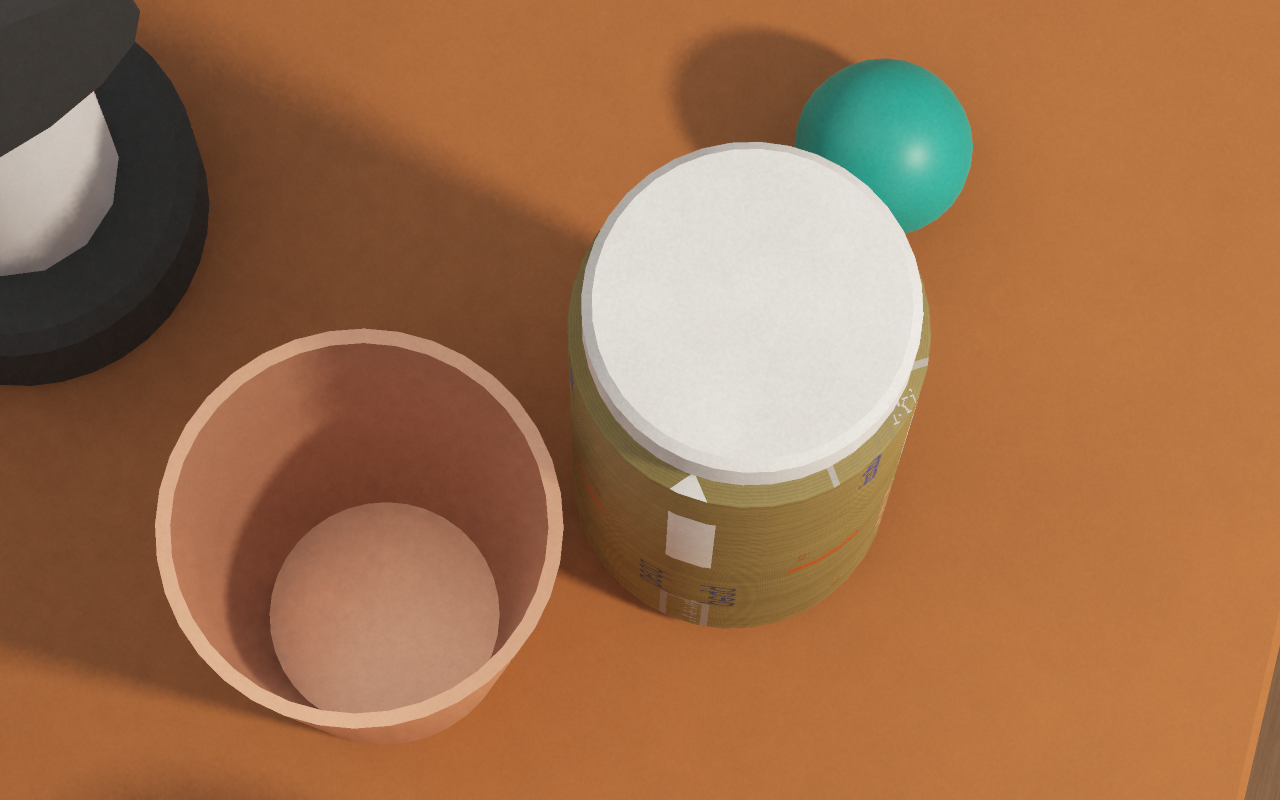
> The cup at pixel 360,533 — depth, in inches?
36.5 inches
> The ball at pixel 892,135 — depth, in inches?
35.9 inches
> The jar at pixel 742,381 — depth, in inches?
30.7 inches
